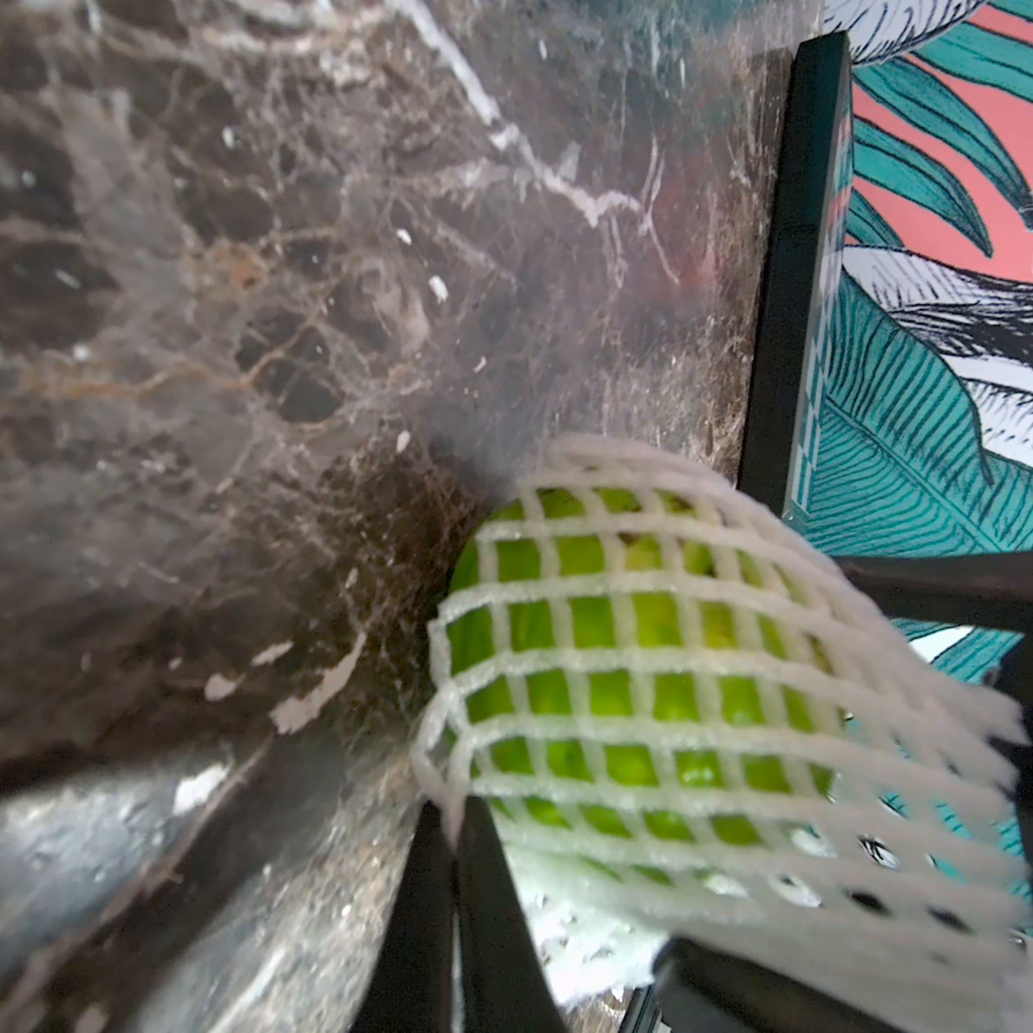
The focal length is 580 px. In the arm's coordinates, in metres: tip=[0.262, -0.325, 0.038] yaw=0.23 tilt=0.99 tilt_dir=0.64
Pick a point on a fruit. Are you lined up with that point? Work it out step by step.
Fruit: at (643, 679)
Where the gripper would land, going straight down: (354, 779)
Offset right in the picture ≈ 0.012 m
Offset up in the picture ≈ 0.026 m
Picture right, in the arm's axes = (cos(yaw), sin(yaw)) = (cos(0.23), sin(0.23)) = (0.974, 0.228)
Picture up, in the arm's axes = (-sin(yaw), cos(yaw)) = (-0.228, 0.974)
Move = offset right × picture right + offset up × picture up = 0.012 × (0.974, 0.228) + 0.026 × (-0.228, 0.974) = (0.006, 0.028) m
Goal = tip + move = (0.262, -0.325) + (0.006, 0.028) = (0.268, -0.297) m
Distance to move = √(0.006² + 0.028²) = 0.029 m
Lined up (within 0.02 m)? 0.029 ≥ 0.02, so no
